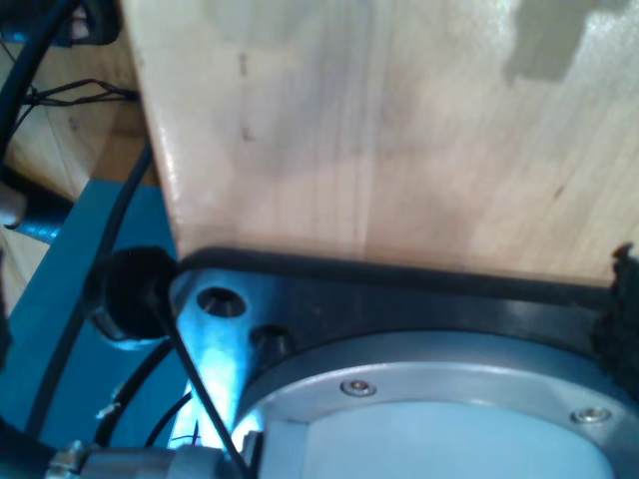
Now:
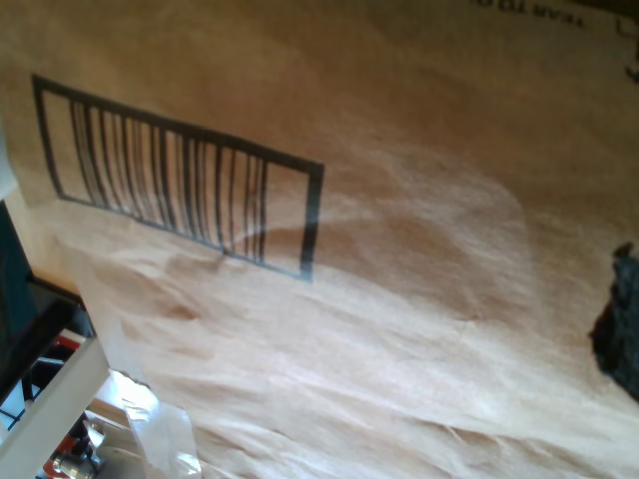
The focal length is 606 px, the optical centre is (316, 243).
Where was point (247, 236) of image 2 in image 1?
out of view
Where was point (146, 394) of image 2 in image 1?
out of view
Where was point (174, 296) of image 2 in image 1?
out of view
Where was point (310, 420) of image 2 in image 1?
out of view
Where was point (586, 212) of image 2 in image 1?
out of view
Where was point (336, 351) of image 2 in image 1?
out of view
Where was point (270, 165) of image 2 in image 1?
out of view
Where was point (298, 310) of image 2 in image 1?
out of view
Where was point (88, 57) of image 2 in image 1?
out of view
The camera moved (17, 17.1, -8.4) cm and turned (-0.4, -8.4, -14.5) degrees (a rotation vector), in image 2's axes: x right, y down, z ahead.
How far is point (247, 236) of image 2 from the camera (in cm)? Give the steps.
Same point in image 1: out of view, so can't triangulate
Estimated depth: about 15.0 cm
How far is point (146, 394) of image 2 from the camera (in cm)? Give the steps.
Same point in image 1: out of view, so can't triangulate
Estimated depth: about 33.0 cm
